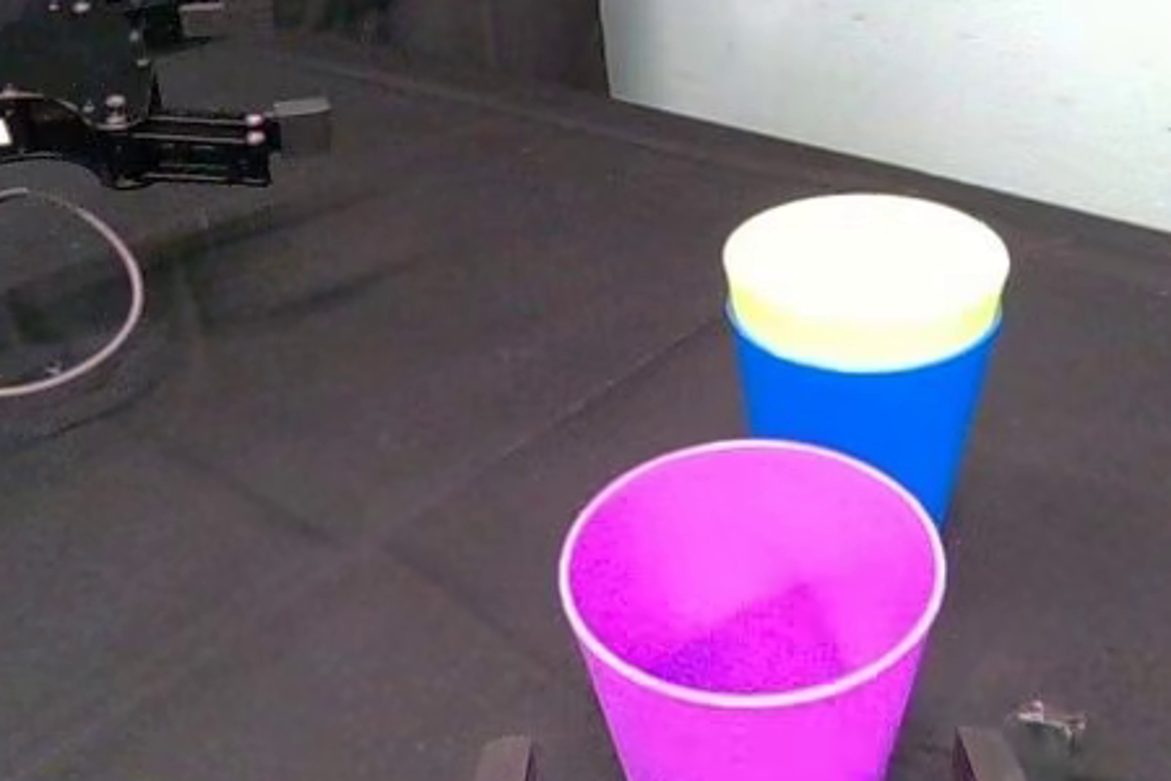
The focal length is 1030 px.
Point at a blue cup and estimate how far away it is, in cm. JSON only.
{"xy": [896, 420], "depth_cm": 22.2}
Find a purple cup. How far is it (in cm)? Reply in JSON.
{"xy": [753, 584], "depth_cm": 21.0}
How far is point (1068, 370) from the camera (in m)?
0.357
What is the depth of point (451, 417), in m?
0.355
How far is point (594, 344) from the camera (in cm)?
38.8
